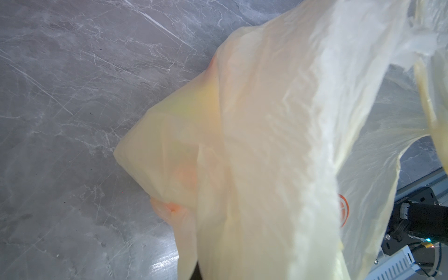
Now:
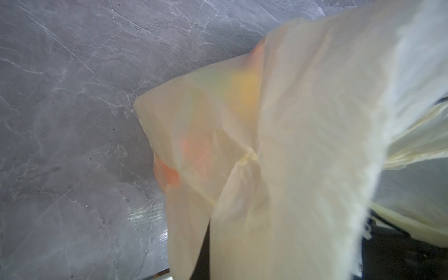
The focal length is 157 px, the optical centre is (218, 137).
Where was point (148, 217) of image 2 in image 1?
[125, 262]
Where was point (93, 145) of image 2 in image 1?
[69, 188]
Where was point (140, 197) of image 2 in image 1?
[117, 240]
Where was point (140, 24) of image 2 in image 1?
[121, 66]
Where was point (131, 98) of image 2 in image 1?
[110, 137]
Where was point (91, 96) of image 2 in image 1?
[68, 137]
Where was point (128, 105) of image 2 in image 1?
[107, 144]
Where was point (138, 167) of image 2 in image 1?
[115, 207]
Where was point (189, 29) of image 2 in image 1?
[168, 68]
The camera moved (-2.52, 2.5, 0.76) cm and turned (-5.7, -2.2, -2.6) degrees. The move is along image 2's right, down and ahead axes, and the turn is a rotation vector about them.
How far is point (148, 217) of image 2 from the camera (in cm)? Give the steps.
Match in image 1: (125, 262)
Lens distortion: small, but non-square pixels can throw off triangulation
Depth ≈ 23.7 cm
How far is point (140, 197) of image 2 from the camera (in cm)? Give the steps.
Match in image 1: (117, 240)
Lens distortion: small, but non-square pixels can throw off triangulation
Depth ≈ 23.8 cm
